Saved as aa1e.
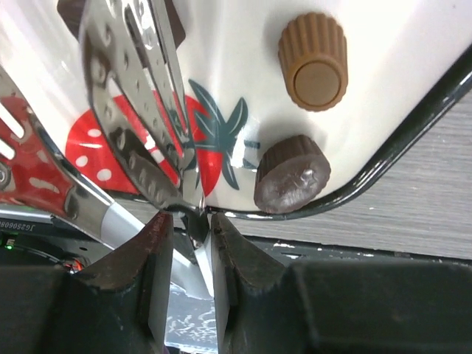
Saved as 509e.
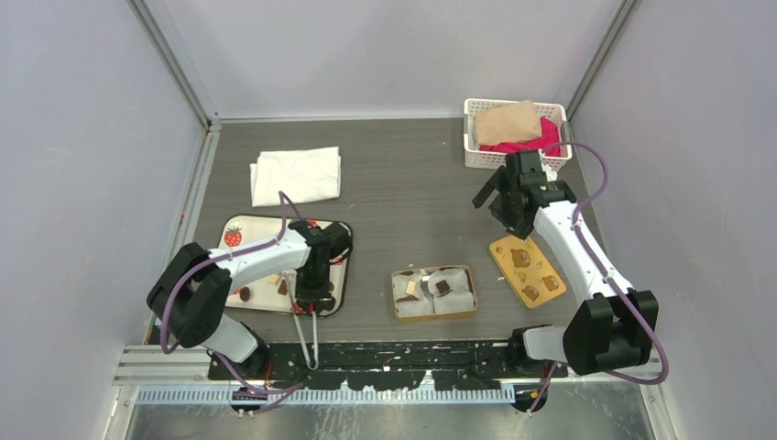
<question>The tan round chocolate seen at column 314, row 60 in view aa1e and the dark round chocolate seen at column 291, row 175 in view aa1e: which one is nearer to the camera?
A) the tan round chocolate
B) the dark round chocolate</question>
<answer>A)</answer>
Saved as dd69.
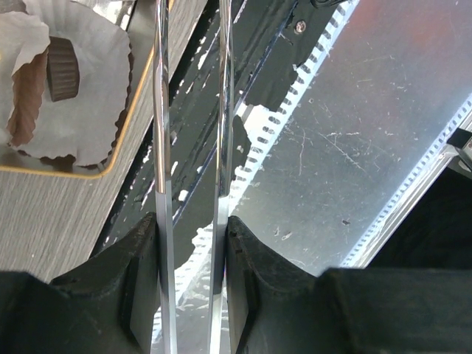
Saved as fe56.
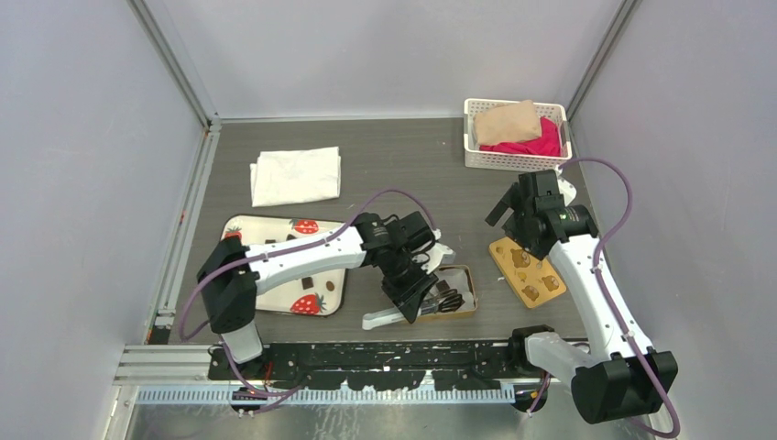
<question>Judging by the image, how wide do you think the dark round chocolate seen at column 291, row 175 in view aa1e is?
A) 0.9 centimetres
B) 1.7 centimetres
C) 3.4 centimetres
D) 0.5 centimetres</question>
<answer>C)</answer>
